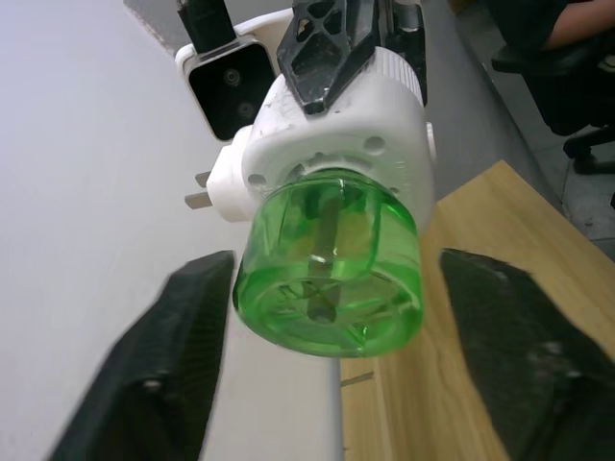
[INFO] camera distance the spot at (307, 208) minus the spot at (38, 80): -26.2 cm.
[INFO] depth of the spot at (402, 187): 10.7 cm.
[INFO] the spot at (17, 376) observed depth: 20.9 cm.
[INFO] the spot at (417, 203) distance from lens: 11.1 cm.
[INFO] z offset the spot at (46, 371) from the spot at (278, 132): 12.2 cm.
